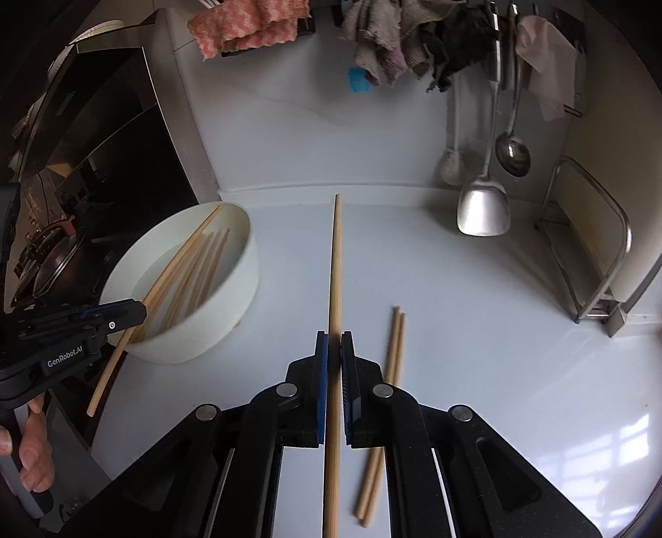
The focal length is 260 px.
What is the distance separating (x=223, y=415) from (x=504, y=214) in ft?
1.39

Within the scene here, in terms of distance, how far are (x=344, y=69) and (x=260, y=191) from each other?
295 millimetres

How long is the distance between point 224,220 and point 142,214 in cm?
31.7

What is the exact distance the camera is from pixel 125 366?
0.936 feet

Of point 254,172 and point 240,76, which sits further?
point 254,172

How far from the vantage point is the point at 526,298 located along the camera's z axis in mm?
276

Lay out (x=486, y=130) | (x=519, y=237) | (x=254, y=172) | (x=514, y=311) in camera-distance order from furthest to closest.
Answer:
(x=254, y=172) > (x=519, y=237) > (x=486, y=130) > (x=514, y=311)

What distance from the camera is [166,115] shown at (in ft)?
1.03

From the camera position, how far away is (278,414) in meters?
0.07

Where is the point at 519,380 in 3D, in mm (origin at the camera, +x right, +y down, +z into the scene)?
(208, 109, 211)

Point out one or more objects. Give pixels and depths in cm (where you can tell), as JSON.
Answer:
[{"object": "ladle", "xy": [513, 153], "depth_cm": 26.4}, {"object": "steel spatula", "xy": [482, 211], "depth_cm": 32.8}, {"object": "white counter", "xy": [476, 331], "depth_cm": 26.3}, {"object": "metal rack", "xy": [587, 248]}, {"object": "bowl", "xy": [207, 314], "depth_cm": 24.6}]

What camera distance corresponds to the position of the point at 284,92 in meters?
0.34

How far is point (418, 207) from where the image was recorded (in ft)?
1.43

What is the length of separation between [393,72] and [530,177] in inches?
12.20

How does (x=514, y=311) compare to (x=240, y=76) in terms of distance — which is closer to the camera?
(x=514, y=311)

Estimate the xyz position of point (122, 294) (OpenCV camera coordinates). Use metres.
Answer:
(-0.365, 0.022, 0.336)

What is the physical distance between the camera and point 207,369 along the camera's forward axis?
0.905 ft

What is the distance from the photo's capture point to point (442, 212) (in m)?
0.42
